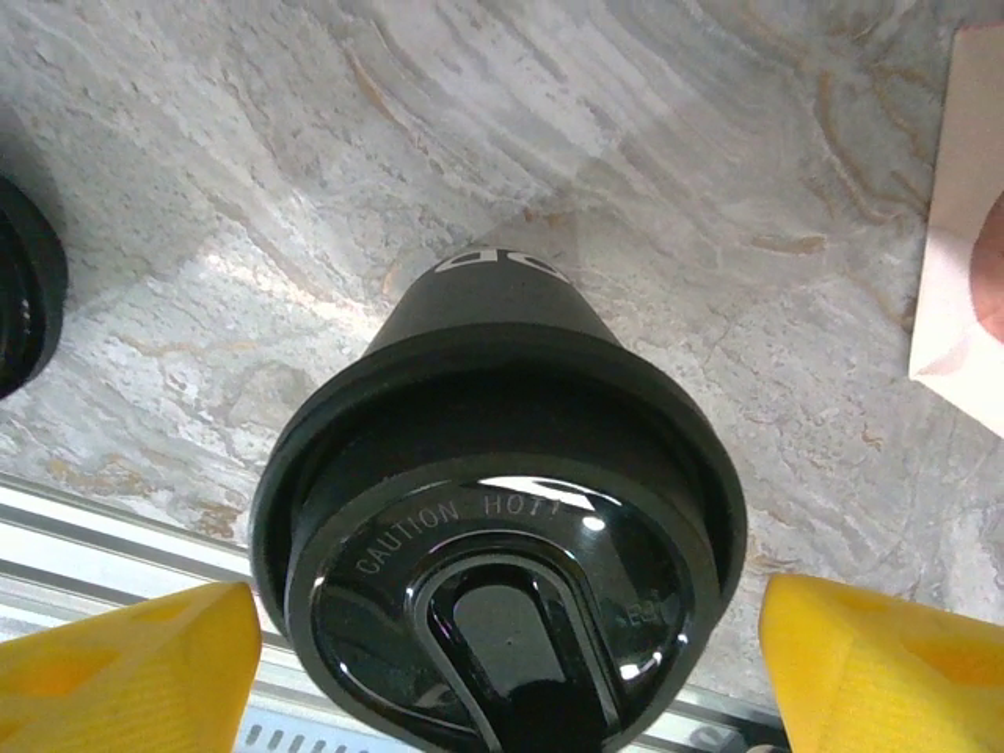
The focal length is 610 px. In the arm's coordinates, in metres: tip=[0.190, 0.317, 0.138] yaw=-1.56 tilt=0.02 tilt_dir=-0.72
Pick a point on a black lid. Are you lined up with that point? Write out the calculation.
Black lid: at (496, 581)
Spot straight below the gripper: (510, 598)
Offset right in the image ≈ -0.002 m
Offset up in the image ≈ 0.003 m
Image right, in the arm's axes = (cos(yaw), sin(yaw)) = (cos(-1.56), sin(-1.56)) = (0.011, -1.000)
Image up, in the arm's axes = (-sin(yaw), cos(yaw)) = (1.000, 0.011)
Move = offset right * image right + offset up * image up = -0.002 * (0.011, -1.000) + 0.003 * (1.000, 0.011) = (0.003, 0.002) m
New position = tip + move = (0.190, 0.317) + (0.003, 0.002) = (0.193, 0.319) m
Distance to move = sqrt(0.003^2 + 0.002^2) = 0.004 m
Lined up (within 0.02 m)? 0.004 < 0.02, so yes
